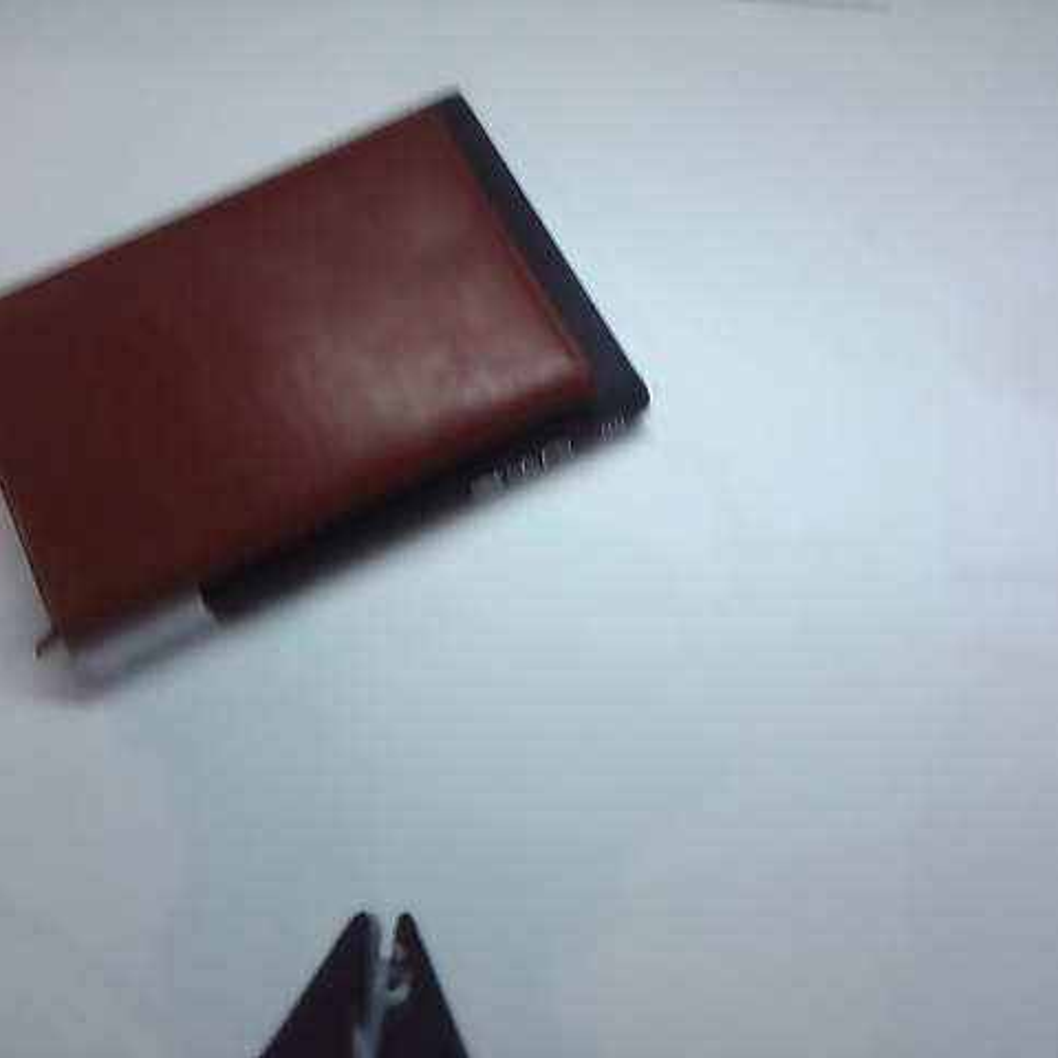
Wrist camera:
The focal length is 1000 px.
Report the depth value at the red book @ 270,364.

392 millimetres

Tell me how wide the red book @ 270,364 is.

156 millimetres

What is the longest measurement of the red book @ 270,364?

242 millimetres

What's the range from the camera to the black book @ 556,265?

421 millimetres

